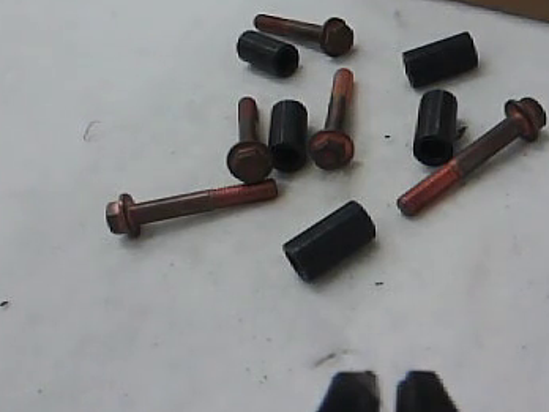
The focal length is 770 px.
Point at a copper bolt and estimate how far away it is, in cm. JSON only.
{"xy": [125, 213], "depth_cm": 34.1}
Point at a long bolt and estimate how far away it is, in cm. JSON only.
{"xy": [526, 116], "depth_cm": 33.0}
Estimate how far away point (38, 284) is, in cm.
34.1
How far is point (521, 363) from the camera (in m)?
0.26
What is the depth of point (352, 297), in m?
0.30
